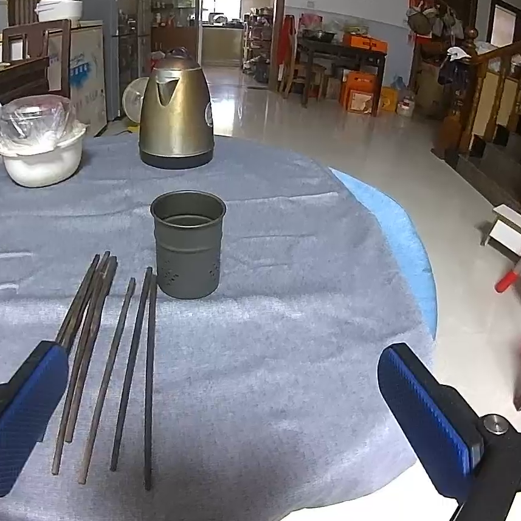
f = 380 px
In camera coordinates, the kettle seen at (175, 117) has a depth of 68 cm.
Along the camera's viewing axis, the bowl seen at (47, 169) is 63 cm out.
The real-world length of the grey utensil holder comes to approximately 12 cm.
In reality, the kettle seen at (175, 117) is 14 cm wide.
